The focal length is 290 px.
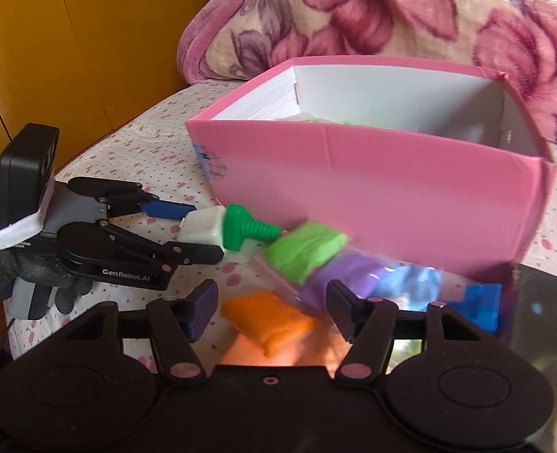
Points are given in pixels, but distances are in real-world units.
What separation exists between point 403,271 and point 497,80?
24.7 centimetres

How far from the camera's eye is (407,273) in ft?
0.598

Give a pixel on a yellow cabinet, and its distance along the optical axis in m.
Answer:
(56, 47), 0.683 m

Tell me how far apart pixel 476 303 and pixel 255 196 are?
19.2cm

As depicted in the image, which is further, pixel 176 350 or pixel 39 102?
pixel 39 102

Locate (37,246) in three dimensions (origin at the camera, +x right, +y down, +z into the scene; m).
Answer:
(-0.163, 0.014, 0.145)

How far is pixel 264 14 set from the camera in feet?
1.737

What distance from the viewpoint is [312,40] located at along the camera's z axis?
1.545 feet

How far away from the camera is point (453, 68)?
241mm

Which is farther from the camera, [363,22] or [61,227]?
[363,22]

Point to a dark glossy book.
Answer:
(548, 325)

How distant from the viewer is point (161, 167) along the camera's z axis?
0.406m

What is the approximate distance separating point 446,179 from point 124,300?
0.264m

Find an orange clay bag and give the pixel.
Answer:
(269, 318)

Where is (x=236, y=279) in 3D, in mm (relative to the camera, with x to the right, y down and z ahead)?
(-34, 42, 226)

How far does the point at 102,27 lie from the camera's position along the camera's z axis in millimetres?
797

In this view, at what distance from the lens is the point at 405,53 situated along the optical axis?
0.361 meters

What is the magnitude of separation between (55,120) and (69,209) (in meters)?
1.011

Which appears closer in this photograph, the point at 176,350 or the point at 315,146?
the point at 176,350

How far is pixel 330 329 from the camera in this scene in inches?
6.28
